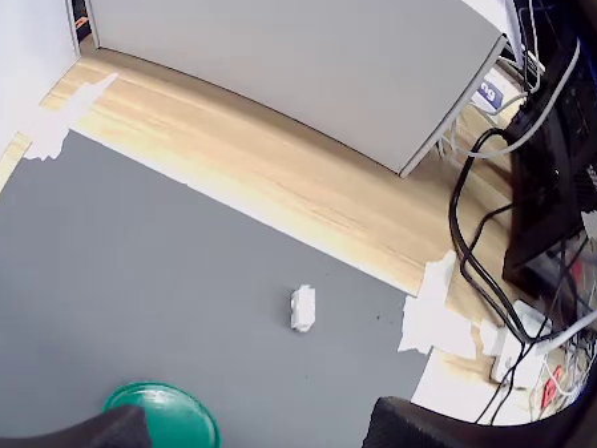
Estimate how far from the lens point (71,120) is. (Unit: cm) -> 27.5 cm.
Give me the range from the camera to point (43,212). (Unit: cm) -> 24.0 cm.
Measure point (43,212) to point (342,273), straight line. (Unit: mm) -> 242 mm.
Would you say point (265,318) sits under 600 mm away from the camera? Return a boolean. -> True
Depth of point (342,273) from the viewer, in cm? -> 27.3 cm.
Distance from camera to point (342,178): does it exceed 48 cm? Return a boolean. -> False
